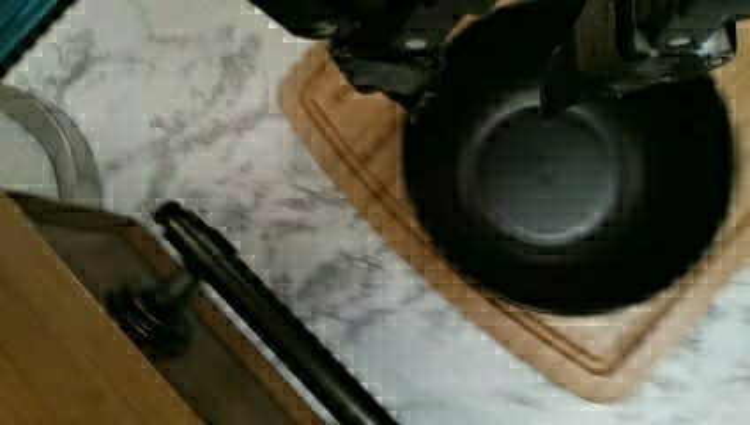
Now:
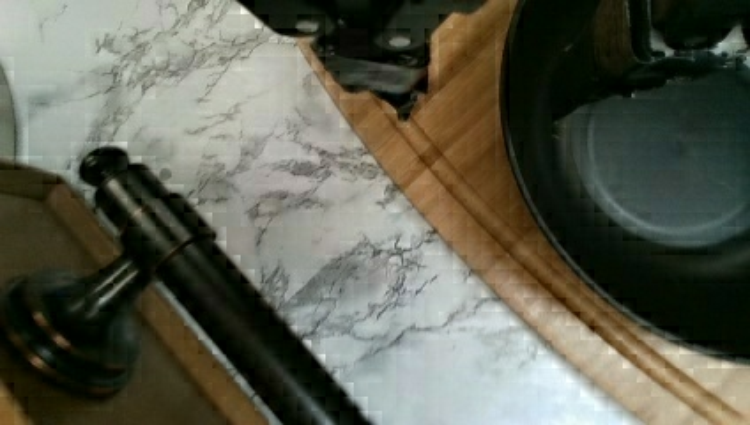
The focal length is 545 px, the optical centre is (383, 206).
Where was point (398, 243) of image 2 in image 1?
[364, 253]
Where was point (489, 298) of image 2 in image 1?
[427, 288]
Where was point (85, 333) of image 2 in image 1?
[166, 316]
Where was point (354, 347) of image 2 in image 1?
[339, 326]
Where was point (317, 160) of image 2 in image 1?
[307, 197]
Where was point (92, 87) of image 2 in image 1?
[150, 154]
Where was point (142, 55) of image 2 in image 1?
[182, 130]
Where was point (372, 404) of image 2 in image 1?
[356, 363]
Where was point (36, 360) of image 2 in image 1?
[140, 329]
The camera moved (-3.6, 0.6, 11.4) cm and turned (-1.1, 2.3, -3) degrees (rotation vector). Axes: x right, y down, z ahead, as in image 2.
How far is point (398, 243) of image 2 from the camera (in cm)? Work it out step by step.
In image 1: (364, 253)
Lens distortion: small
With the camera's turn undone = (364, 253) rotated by (1.1, -2.3, 3) degrees = (340, 241)
Parallax in x = 340 - 398 = -58 px
Pixels from centre = 340 - 383 = -43 px
Depth = (focal length * move right - pixels from centre * move ahead) / parallax = (545 * (-3.6) - (-43) * 11.4) / (-58) = (-1962 - (-490.2)) / (-58) = -1471.8 / (-58) = 25.4 cm
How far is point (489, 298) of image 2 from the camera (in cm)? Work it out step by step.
In image 1: (427, 288)
Lens distortion: small
With the camera's turn undone = (427, 288) rotated by (1.1, -2.3, 3) degrees = (401, 279)
Parallax in x = 401 - 489 = -88 px
Pixels from centre = 401 - 383 = 18 px
Depth = (focal length * move right - pixels from centre * move ahead) / parallax = (545 * (-3.6) - 18 * 11.4) / (-88) = (-1962 - 205.2) / (-88) = -2167.2 / (-88) = 24.6 cm
